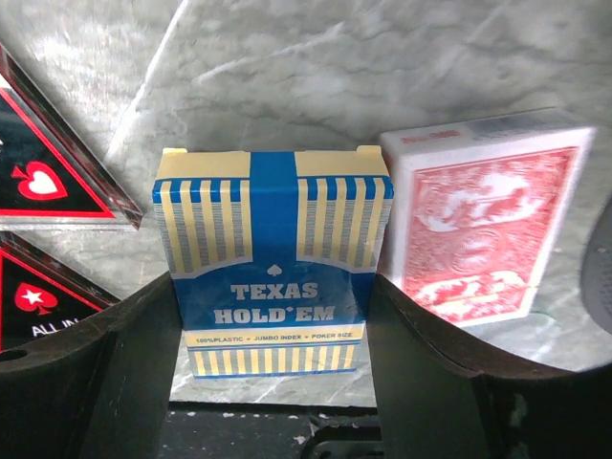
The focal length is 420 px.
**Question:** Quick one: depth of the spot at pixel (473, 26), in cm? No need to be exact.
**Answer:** around 13 cm

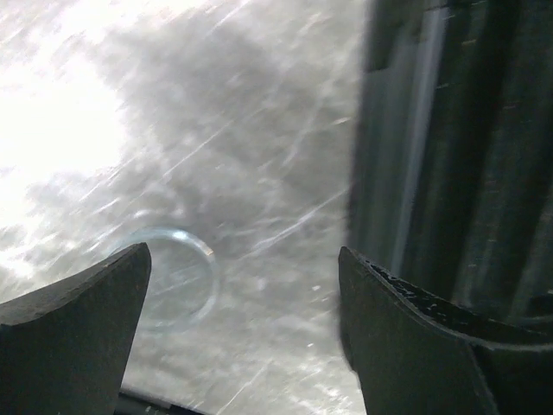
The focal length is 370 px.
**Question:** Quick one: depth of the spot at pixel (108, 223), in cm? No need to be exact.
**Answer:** around 18 cm

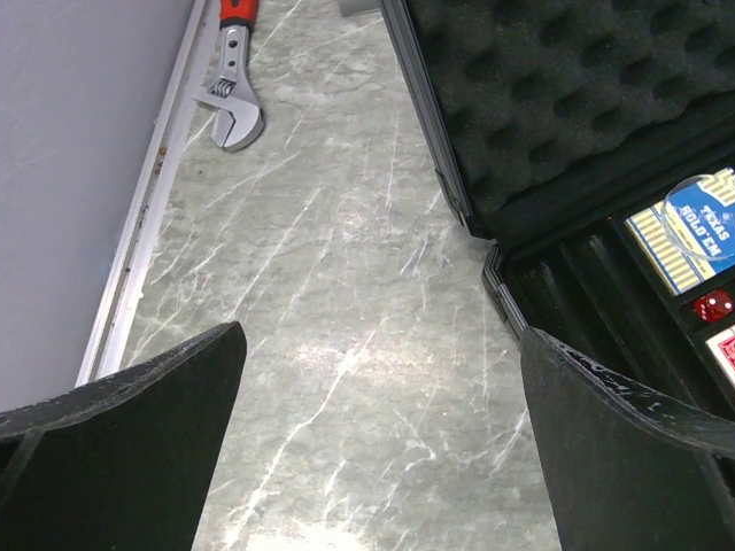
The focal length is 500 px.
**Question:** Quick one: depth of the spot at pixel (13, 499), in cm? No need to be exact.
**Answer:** around 6 cm

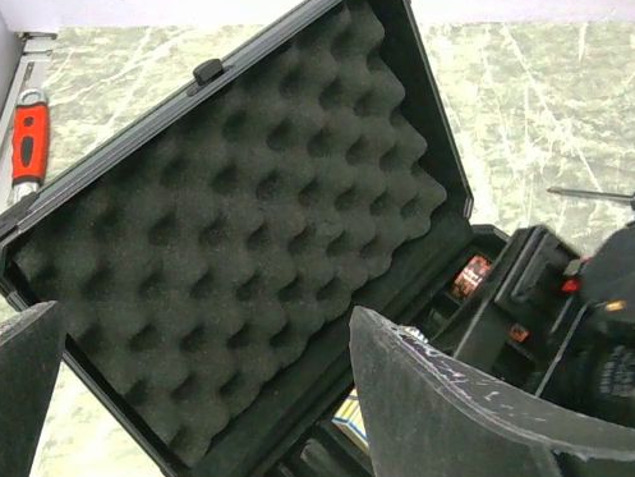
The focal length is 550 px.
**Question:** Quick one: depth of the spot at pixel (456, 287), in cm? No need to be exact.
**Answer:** around 47 cm

